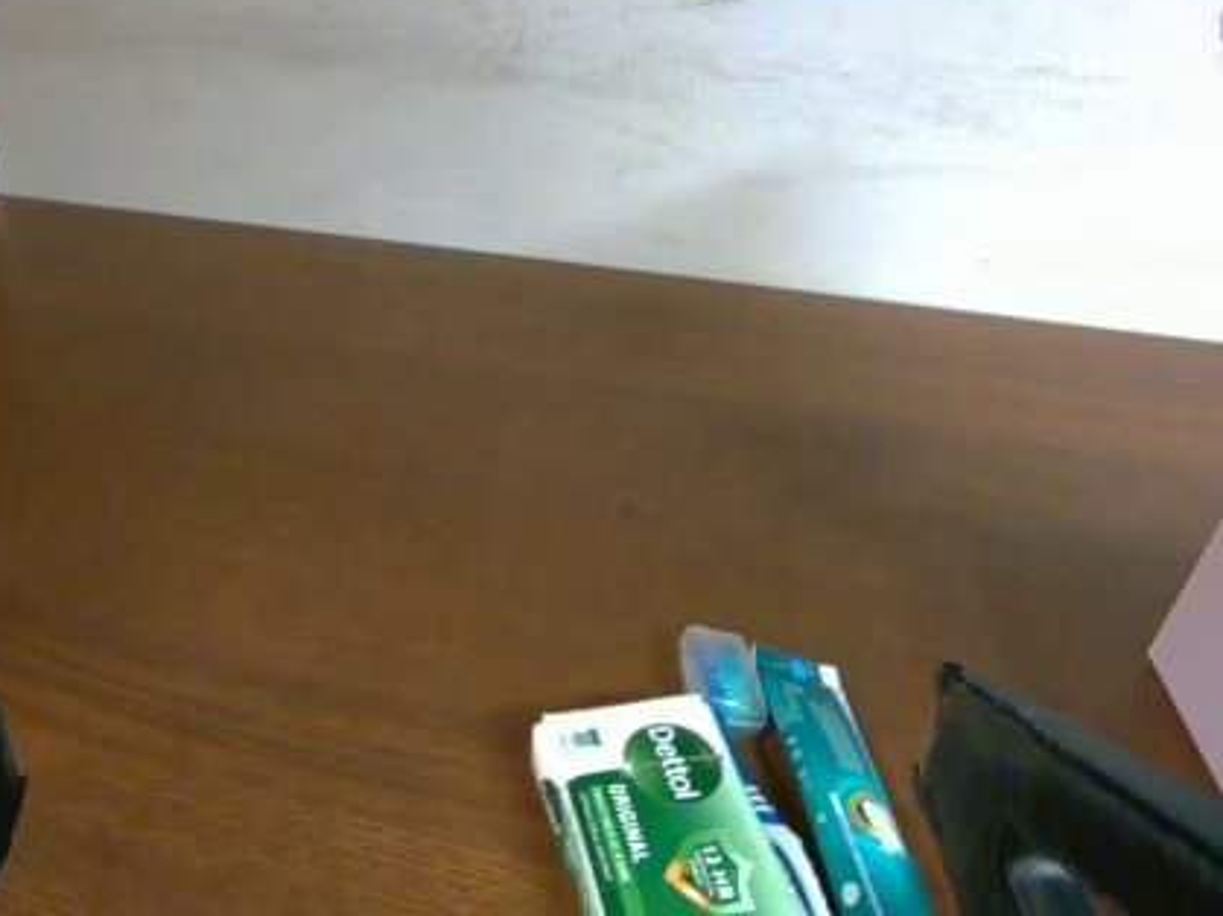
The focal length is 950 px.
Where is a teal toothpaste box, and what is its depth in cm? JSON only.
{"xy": [868, 867], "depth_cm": 24.7}
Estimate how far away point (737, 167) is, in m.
0.593
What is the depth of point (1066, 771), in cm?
7.4
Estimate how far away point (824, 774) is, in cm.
27.5
